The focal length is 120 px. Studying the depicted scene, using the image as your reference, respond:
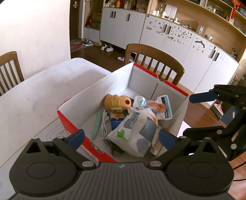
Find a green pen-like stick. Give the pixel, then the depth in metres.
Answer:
(96, 124), 0.306 metres

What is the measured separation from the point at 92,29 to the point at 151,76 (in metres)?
2.659

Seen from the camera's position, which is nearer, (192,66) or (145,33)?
(192,66)

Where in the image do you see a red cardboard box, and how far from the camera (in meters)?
[153, 73], 0.340 meters

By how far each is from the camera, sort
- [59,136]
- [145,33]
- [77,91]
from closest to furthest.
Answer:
[59,136] → [77,91] → [145,33]

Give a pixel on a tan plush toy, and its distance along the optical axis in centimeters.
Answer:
(116, 102), 30.8 centimeters

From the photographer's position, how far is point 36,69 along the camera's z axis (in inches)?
35.55

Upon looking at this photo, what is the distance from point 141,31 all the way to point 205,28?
1.103 metres

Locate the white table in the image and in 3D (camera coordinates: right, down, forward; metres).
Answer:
[45, 86], at (-0.299, -0.064, 0.380)

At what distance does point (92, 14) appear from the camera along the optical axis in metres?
2.071

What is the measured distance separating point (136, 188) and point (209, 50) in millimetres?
1879

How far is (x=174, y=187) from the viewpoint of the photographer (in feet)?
0.126

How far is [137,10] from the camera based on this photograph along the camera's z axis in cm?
159.1

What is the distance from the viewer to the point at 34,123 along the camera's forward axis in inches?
10.75

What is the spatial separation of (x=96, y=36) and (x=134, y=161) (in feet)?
9.104

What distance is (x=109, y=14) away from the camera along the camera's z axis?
179.8cm

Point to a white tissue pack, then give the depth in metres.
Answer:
(138,129), 0.223 metres

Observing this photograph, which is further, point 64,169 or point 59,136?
point 59,136

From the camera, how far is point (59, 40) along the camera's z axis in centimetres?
95.2

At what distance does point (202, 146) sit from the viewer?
0.225 ft

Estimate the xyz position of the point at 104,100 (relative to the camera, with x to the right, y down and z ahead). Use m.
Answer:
(-0.050, -0.006, 0.331)

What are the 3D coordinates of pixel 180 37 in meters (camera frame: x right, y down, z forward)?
(0.883, -0.970, 1.363)
